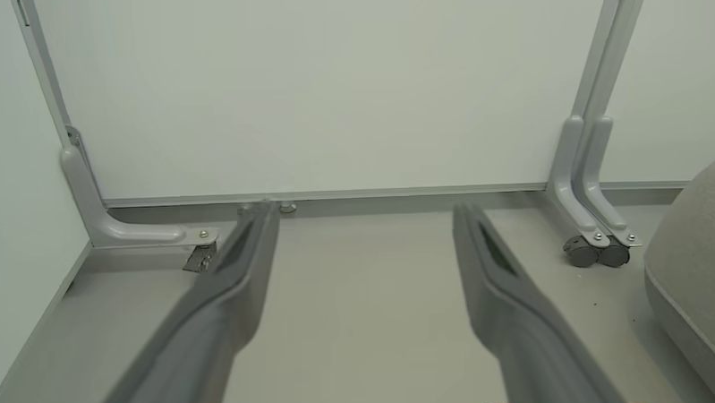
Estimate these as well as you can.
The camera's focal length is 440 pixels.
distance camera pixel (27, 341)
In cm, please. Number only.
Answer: 56.1
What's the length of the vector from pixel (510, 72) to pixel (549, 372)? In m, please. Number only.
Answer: 0.832
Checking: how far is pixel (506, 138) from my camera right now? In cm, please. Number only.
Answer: 89.1
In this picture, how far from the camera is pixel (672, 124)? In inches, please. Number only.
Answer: 36.1
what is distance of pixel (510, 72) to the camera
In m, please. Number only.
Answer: 0.814
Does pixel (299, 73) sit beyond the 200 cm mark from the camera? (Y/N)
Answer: N
